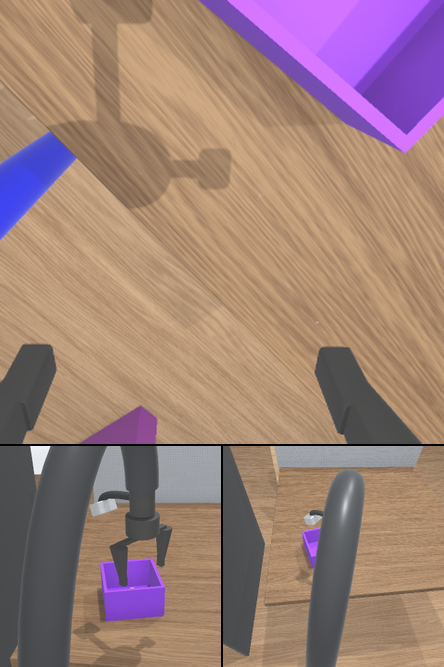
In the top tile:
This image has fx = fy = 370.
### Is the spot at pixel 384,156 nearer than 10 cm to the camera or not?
no

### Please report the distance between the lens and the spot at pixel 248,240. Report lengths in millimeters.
310 mm

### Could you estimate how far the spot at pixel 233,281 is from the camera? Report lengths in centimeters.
32.7 cm

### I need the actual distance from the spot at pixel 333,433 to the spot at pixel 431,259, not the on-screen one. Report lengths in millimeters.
1606 mm

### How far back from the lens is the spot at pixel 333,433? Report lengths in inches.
65.3 in

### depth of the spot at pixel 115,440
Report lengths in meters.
1.438 m

